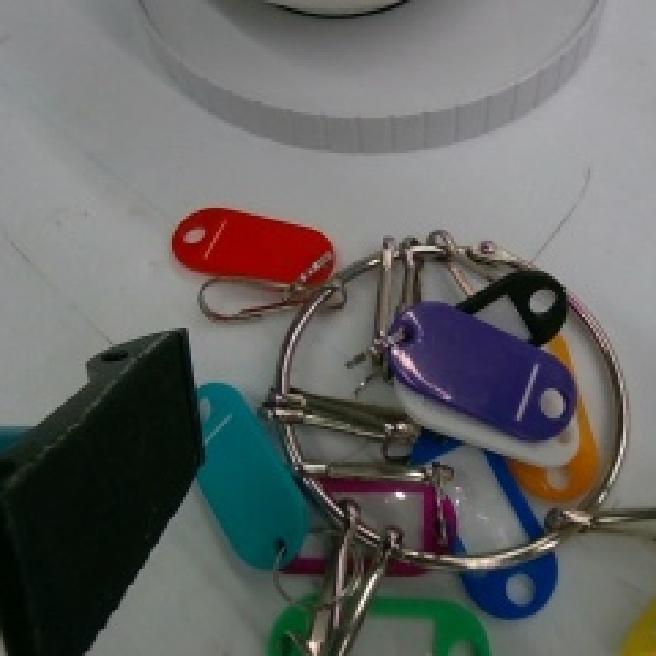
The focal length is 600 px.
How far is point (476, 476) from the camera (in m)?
0.14
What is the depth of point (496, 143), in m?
0.19
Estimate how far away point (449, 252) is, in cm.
16.4
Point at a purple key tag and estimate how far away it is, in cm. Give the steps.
Pixel: (466, 364)
Edges: (391, 327), (570, 416)
Apparent size = √((570 − 391)² + (416 − 327)²) = 200 px
Physical size ≈ 4.7 cm
Distance = focal length × physical size / apparent size = 600 × 4.7 / 200 = 14.1 cm
